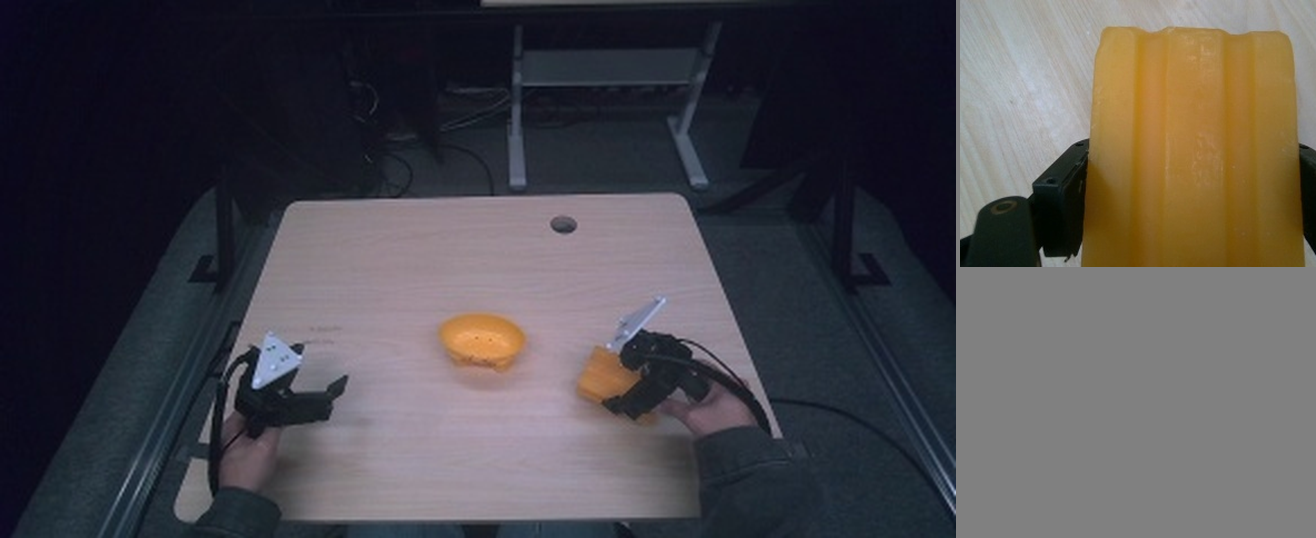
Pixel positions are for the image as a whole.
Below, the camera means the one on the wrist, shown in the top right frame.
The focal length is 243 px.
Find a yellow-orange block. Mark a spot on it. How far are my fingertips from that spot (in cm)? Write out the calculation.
Where the fingertips would meet: at (1182, 147), depth ≈ 11.2 cm
Yellow-orange block: at (1191, 150), depth ≈ 7.6 cm
Ahead = object depth - fingertip depth = 7.6 - 11.2 = -3.6 cm
Right of the fingertips ≈ 0.0 cm
Down from the fingertips ≈ -0.1 cm
Straight-line distance = √(ahead² + right² + down²) = √((-3.6)² + 0.0² + (-0.1)²) = 3.6 cm
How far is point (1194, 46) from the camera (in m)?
0.08
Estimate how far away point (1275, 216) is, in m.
0.07
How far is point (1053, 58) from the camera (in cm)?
14.3
